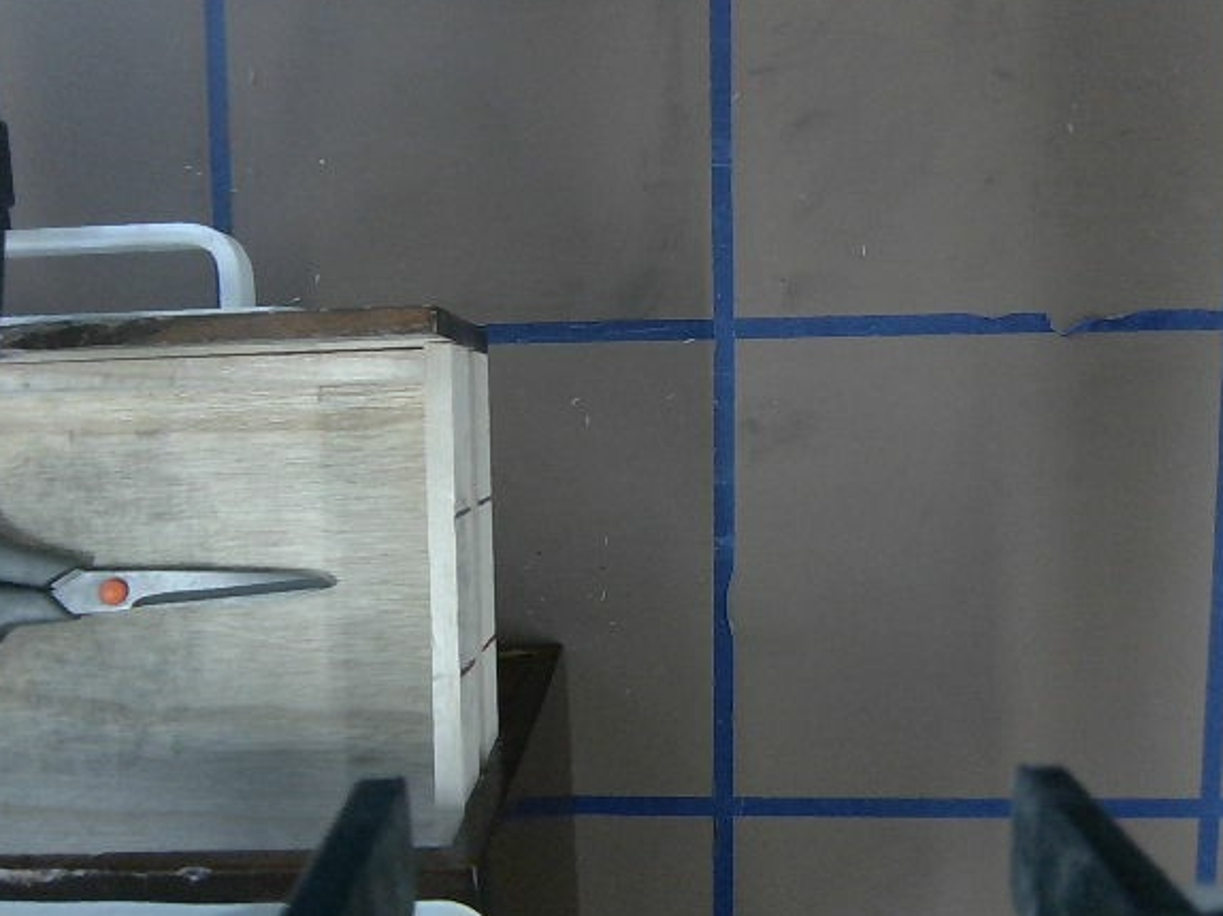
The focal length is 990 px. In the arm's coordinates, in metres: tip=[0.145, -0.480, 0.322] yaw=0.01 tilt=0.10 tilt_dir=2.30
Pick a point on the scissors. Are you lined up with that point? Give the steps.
Scissors: pixel (3, 584)
Going straight down, the gripper lands at: (705, 532)
Gap right in the picture ~ -0.262 m
Gap up in the picture ~ 0.002 m
Picture right, in the arm's axes = (cos(yaw), sin(yaw)) = (cos(0.01), sin(0.01)) = (1.000, 0.010)
Picture up, in the arm's axes = (-sin(yaw), cos(yaw)) = (-0.010, 1.000)
Move = gap right * picture right + gap up * picture up = -0.262 * (1.000, 0.010) + 0.002 * (-0.010, 1.000) = (-0.262, -0.001) m
Target = tip + move = (0.145, -0.480) + (-0.262, -0.001) = (-0.117, -0.481) m
Distance to move = sqrt((-0.262)**2 + (-0.001)**2) = 0.262 m
Lined up (within 0.02 m)? 0.262 >= 0.02, so no
